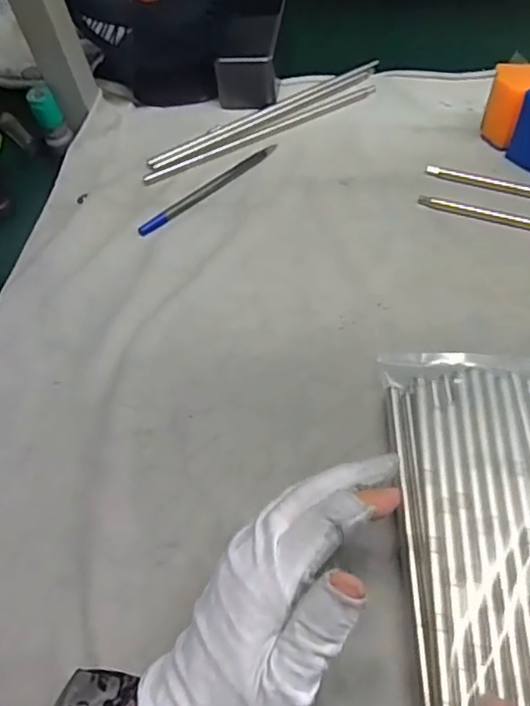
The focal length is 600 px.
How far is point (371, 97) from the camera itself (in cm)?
53.4

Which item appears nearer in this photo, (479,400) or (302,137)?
(479,400)

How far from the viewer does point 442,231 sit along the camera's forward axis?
1.444 ft

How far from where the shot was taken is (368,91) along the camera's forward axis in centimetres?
53.8

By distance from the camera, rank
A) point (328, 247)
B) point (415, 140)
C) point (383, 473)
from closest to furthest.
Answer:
1. point (383, 473)
2. point (328, 247)
3. point (415, 140)

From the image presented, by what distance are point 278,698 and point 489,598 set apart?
116 mm

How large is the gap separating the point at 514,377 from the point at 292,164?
255mm

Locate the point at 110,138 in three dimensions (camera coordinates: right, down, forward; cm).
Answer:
(-13.8, -19.2, 53.1)

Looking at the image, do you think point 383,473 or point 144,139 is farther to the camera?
point 144,139

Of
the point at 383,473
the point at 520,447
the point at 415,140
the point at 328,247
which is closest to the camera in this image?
the point at 383,473

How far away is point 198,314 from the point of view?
42.5 centimetres

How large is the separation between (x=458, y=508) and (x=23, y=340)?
12.02 inches

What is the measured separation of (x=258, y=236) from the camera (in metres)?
0.463

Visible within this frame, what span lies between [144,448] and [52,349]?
106mm

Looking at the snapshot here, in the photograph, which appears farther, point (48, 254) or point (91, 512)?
point (48, 254)

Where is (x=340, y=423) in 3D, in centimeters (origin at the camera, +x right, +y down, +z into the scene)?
(4.5, 4.2, 36.3)

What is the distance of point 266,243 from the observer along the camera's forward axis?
0.458m

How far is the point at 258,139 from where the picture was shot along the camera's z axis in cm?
51.6

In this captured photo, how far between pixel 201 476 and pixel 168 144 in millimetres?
309

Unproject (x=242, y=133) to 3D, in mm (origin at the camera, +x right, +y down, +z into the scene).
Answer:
(-20, -195, 525)

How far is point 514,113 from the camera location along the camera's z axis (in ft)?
1.468

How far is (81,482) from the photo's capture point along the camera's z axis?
36.4cm

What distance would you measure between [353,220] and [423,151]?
95 mm
